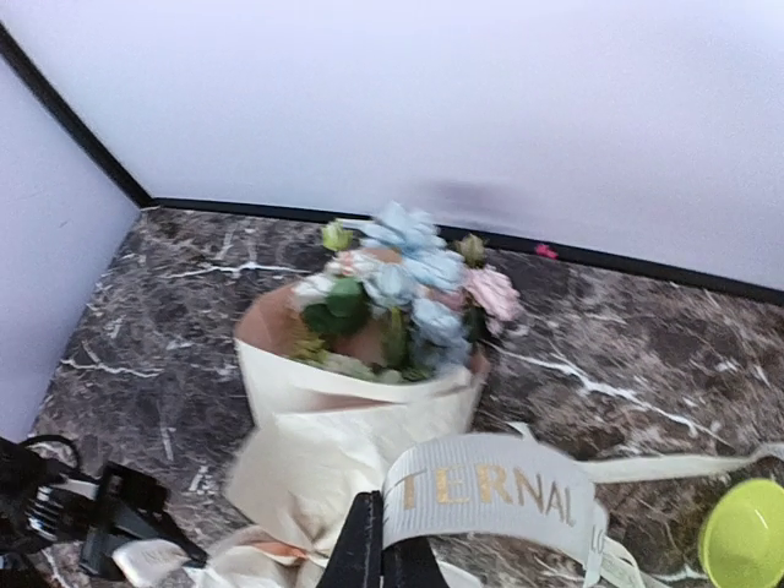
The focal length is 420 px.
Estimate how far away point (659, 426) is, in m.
0.35
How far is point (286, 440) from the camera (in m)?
0.29
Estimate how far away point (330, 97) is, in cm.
41.8
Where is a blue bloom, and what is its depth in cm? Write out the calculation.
Position in the image: (436, 268)
Endpoints: (408, 270), (464, 270)
Span in pixels = 464 − 408 = 56 px
Physical span ≈ 5.6 cm
Distance = focal length × physical span / span in pixels = 420 × 5.6 / 56 = 42.0 cm
